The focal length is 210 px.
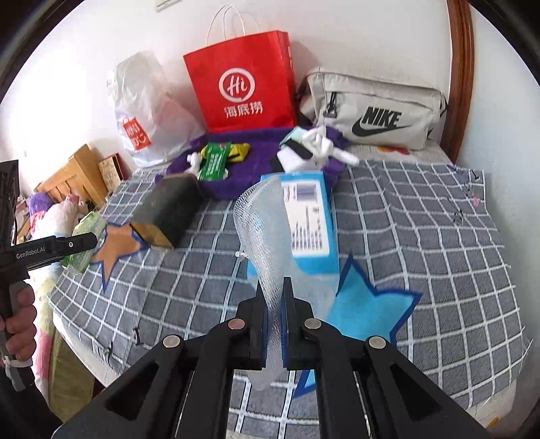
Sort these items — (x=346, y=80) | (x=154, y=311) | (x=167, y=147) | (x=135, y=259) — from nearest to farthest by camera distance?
(x=154, y=311), (x=135, y=259), (x=346, y=80), (x=167, y=147)

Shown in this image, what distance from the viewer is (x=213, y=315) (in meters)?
0.226

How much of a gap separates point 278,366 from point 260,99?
1.586 feet

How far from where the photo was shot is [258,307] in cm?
8.6

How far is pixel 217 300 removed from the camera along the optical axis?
0.781ft

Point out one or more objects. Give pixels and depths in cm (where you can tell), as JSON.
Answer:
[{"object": "clear mesh pouch", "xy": [267, 236]}, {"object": "blue tissue box", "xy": [309, 220], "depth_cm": 22.4}]

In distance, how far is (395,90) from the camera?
323 millimetres

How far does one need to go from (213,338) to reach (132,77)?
543 millimetres

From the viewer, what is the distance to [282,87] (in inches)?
14.91

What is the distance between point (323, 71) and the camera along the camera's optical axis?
34.5cm

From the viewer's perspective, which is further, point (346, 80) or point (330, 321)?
point (346, 80)

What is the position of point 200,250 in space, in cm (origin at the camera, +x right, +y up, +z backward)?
(-10.8, -3.0, -29.3)

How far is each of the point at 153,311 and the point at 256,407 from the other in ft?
0.596

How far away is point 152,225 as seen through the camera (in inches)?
10.28

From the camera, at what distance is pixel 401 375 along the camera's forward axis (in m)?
0.045

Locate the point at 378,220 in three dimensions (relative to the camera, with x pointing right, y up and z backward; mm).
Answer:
(151, 14, -276)

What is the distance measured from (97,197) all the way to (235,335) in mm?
1127

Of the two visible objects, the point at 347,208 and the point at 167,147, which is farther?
the point at 167,147
